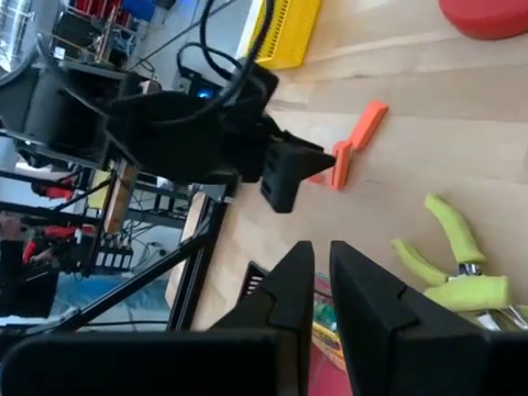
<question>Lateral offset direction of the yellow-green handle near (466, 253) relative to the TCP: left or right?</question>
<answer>right</answer>
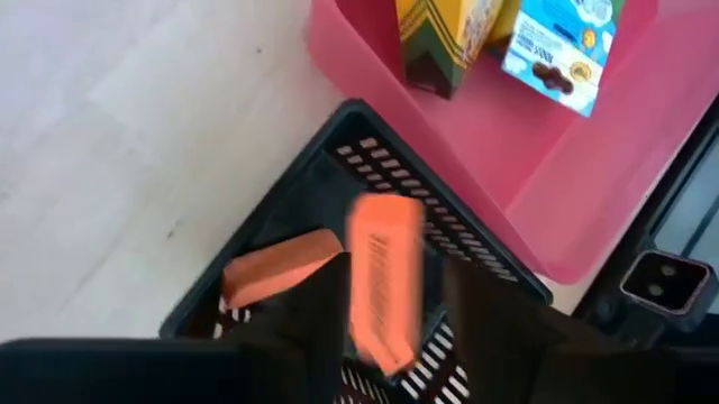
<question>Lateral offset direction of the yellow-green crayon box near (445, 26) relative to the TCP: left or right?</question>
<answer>right</answer>
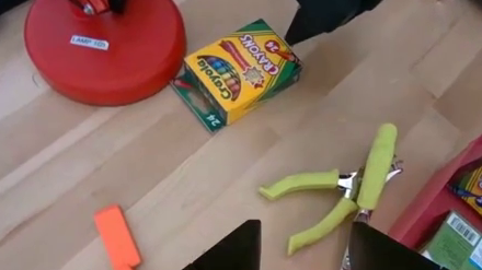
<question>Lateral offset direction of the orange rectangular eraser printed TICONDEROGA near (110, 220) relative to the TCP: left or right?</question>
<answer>left</answer>
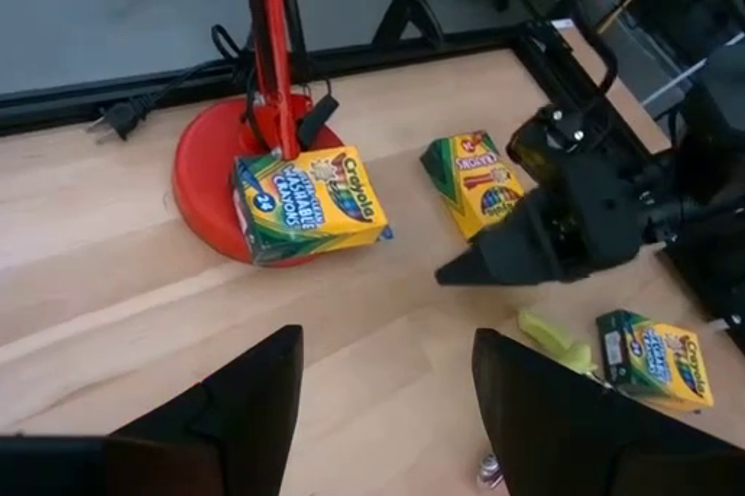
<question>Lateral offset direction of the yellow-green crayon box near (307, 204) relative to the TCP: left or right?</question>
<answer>left</answer>
